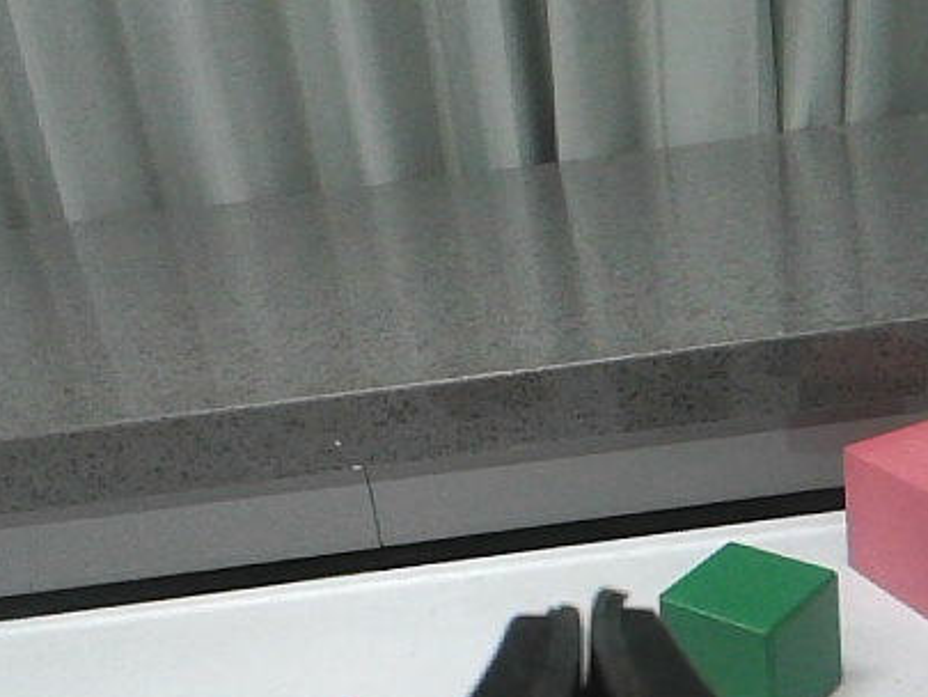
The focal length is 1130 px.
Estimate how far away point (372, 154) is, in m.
1.170
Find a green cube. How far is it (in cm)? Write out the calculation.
Location: (750, 613)
Opposite edges: (711, 558), (826, 694)
Size in the image = sqrt((826 - 711)**2 + (694 - 558)**2) = 178 px
Physical size ~ 6.5 cm
Distance = focal length * physical size / size in the image = 1130 * 6.5 / 178 = 41.3 cm
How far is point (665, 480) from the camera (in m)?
0.552
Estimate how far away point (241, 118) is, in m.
1.150
